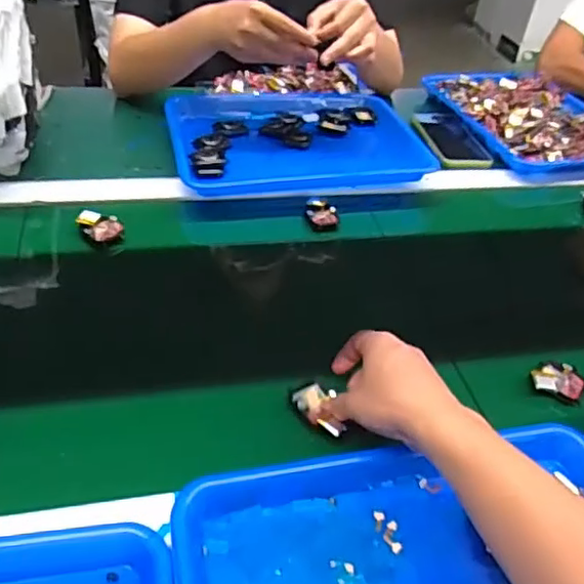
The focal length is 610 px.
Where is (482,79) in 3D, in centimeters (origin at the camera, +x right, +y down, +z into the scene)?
(32.1, -35.9, 103.4)

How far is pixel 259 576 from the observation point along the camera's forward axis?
40.5 centimetres

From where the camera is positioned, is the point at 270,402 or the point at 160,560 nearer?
the point at 160,560

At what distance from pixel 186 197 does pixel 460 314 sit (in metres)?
0.850

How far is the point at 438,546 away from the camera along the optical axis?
43.3 centimetres

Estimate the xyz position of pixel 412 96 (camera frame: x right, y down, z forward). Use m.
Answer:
(0.206, -0.334, 1.047)

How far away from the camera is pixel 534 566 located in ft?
1.089

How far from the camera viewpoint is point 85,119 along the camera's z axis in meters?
0.884

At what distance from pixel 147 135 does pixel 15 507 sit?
538mm

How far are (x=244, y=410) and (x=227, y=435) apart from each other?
27 mm

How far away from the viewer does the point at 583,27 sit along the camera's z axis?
1091mm

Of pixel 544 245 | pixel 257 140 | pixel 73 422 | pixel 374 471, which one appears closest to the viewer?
pixel 374 471

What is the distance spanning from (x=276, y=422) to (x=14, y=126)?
0.437 meters

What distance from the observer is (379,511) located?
0.449m

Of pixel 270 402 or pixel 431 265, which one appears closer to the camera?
pixel 270 402

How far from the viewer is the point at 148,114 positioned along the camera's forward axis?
909mm

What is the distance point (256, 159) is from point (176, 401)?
349mm

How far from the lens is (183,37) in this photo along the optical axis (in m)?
0.781

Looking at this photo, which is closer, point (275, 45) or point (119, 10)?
point (275, 45)

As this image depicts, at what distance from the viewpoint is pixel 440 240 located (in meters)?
1.362

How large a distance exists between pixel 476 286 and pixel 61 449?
1.033 metres

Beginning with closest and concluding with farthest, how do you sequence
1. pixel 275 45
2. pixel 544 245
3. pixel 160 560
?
1. pixel 160 560
2. pixel 275 45
3. pixel 544 245

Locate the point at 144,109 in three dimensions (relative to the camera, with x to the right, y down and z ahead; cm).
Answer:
(-22.2, -27.6, 92.5)
